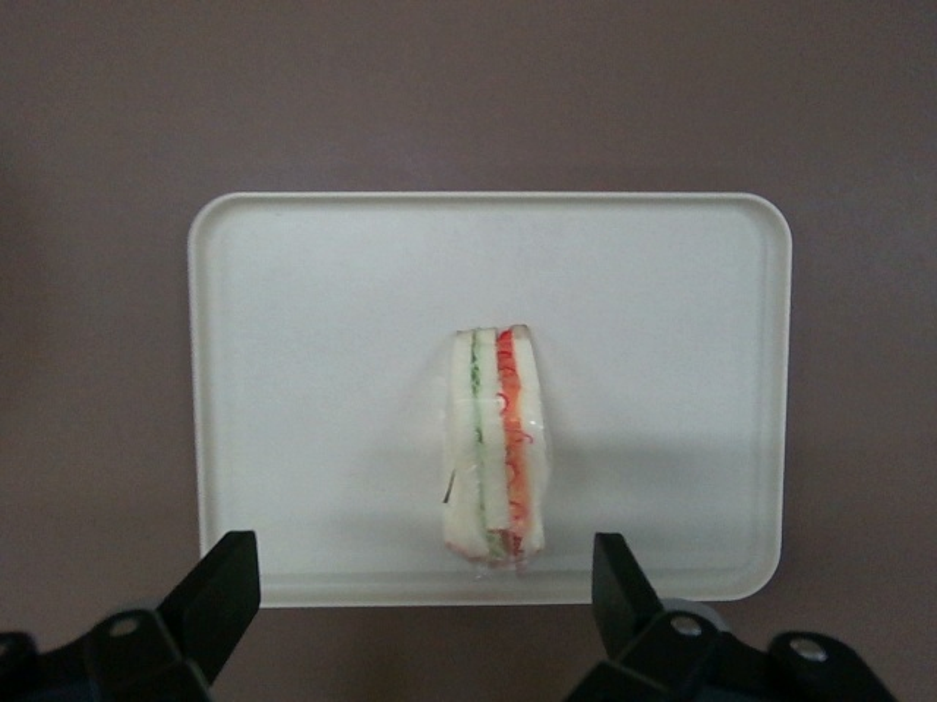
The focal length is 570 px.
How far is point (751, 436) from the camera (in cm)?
37.5
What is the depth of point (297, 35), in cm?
35.4
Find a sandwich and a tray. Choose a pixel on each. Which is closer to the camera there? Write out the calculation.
Sandwich: pixel (498, 446), depth ≈ 30.7 cm
Tray: pixel (293, 366), depth ≈ 36.7 cm
Depths: 30.7 < 36.7
Answer: sandwich
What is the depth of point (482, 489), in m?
0.293
